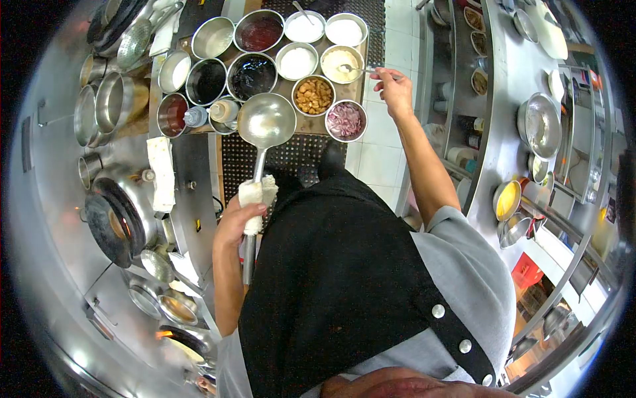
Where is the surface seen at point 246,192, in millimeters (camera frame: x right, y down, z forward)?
(-147, -17, 384)

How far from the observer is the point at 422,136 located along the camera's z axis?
0.388 m

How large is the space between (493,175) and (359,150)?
3.223 feet

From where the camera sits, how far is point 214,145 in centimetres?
141.0

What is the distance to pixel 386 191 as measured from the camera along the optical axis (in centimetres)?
156.9

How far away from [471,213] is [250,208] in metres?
0.765

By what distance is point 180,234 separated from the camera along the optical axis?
0.765 metres

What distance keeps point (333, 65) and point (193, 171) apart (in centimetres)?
79.9

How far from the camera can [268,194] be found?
0.438m

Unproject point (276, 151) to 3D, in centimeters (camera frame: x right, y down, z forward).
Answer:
(-31.8, -35.2, 140.9)

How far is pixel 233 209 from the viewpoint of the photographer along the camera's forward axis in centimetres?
38.5

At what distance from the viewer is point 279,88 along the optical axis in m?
0.565

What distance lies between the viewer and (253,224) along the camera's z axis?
1.249ft

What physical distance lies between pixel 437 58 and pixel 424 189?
1130 mm

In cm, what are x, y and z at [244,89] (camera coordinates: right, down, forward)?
(-22.7, -32.6, 50.6)

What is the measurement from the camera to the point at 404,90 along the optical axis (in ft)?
1.246

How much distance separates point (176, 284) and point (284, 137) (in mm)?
1045

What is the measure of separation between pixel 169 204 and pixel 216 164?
0.863 metres
